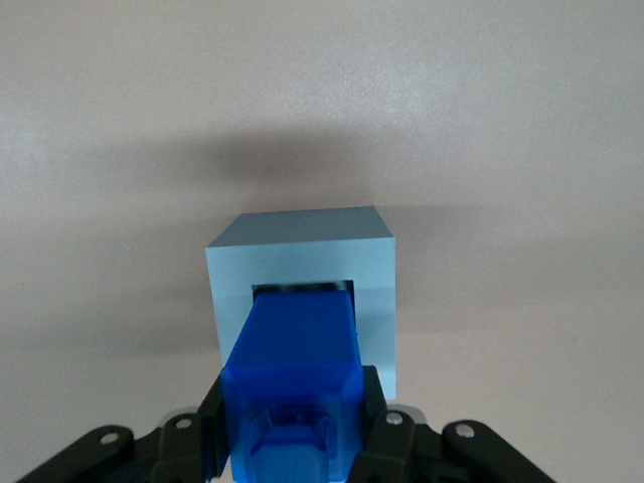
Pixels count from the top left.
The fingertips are 11.9 centimetres off the tabletop.
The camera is 25.4 centimetres above the tabletop.
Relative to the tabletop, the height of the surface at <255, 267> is 7.8 centimetres.
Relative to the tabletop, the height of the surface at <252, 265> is 7.8 centimetres.
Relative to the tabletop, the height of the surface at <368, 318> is 7.8 centimetres.
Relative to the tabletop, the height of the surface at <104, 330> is 0.0 centimetres.
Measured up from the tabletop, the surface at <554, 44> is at 0.0 centimetres.
